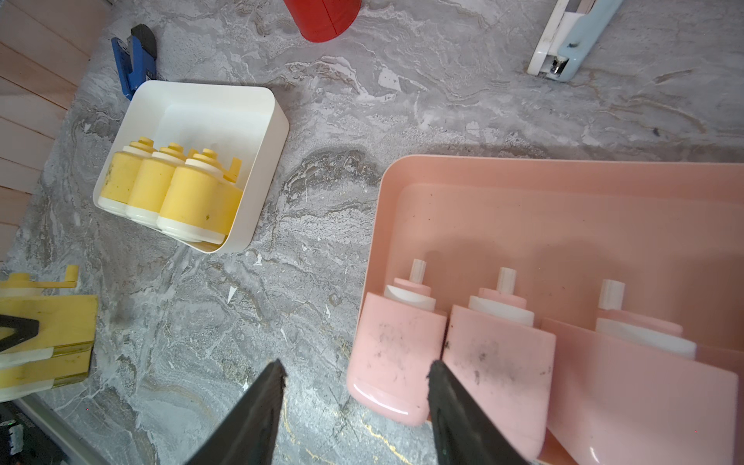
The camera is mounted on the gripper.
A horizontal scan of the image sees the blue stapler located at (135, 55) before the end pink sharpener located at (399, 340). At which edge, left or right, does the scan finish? Right
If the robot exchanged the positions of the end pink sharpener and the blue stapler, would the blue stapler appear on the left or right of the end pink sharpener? Right
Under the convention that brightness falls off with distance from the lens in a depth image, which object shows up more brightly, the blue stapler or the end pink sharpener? The end pink sharpener
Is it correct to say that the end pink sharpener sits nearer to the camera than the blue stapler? Yes
